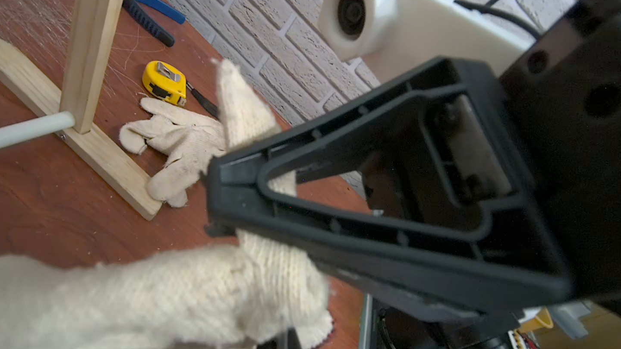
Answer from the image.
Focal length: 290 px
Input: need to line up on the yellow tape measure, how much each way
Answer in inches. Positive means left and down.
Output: [6.0, -0.6]
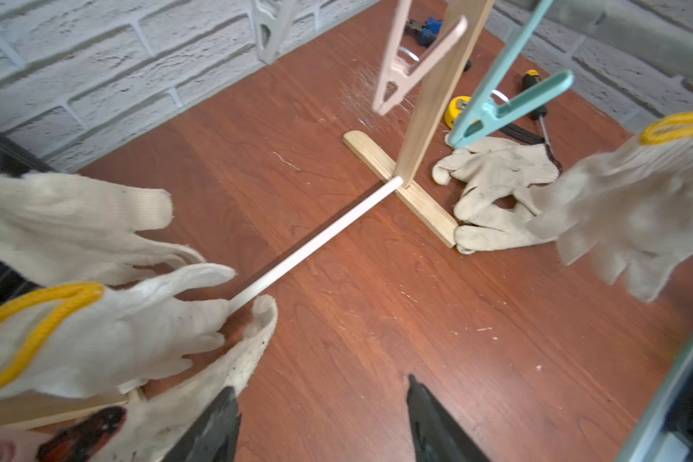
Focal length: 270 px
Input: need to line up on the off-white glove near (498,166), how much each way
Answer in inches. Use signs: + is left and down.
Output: [-10.1, 0.0]
